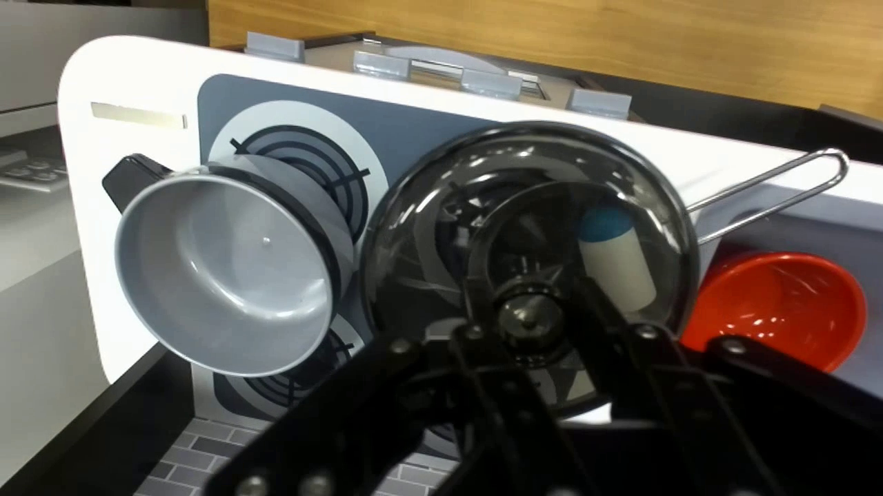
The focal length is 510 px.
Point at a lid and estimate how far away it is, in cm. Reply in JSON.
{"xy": [534, 204], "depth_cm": 15.8}
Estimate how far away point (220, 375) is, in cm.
39.3
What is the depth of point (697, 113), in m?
0.68
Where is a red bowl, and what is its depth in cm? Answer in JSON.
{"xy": [783, 298], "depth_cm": 34.5}
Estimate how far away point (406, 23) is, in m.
0.73
